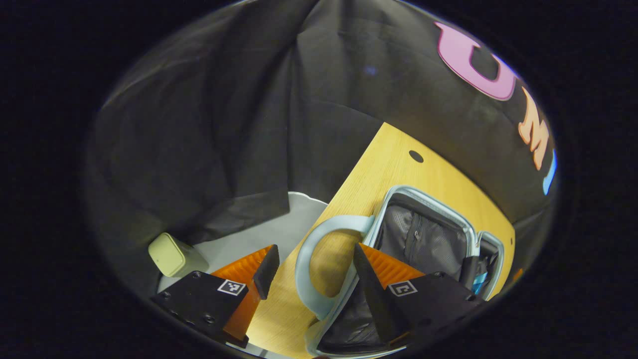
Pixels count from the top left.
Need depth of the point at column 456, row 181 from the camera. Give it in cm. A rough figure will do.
39 cm.
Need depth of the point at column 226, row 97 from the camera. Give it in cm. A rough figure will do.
31 cm.
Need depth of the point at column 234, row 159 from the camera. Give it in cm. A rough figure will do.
51 cm.
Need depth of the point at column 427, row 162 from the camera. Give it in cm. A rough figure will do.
41 cm.
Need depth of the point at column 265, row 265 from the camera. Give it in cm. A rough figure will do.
10 cm.
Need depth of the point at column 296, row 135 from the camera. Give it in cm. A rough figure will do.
66 cm.
